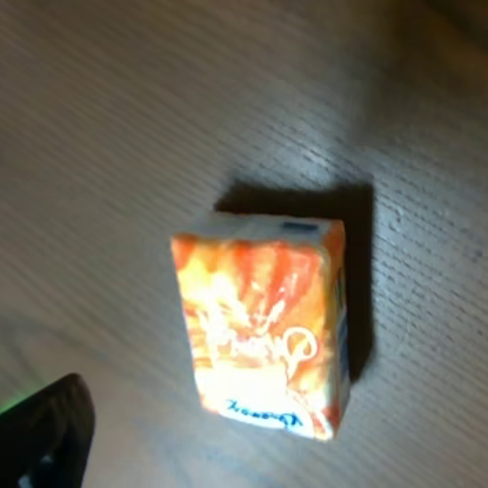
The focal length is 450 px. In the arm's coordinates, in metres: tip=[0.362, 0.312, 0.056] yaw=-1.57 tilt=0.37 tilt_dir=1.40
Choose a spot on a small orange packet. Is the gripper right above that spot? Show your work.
Small orange packet: pixel (258, 262)
Spot straight below the gripper: (369, 281)
Gap right in the image ≈ -0.026 m
Gap up in the image ≈ 0.013 m
Image right, in the arm's axes = (cos(yaw), sin(yaw)) = (cos(-1.57), sin(-1.57)) = (0.001, -1.000)
Image up, in the arm's axes = (-sin(yaw), cos(yaw)) = (1.000, 0.001)
Move = gap right × image right + gap up × image up = -0.026 × (0.001, -1.000) + 0.013 × (1.000, 0.001) = (0.013, 0.026) m
Goal = tip + move = (0.362, 0.312) + (0.013, 0.026) = (0.375, 0.338) m
Distance to move = √(0.013² + 0.026²) = 0.029 m
Lined up (within 0.02 m)? 0.029 ≥ 0.02, so no
